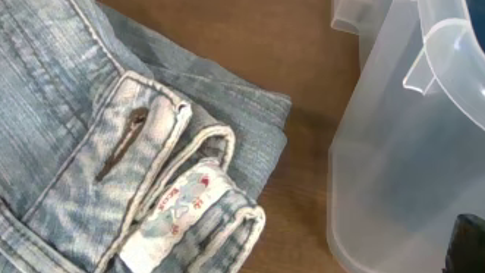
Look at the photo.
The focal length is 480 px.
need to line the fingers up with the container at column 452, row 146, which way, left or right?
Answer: right
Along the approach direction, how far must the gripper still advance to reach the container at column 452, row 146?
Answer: 5.2 cm
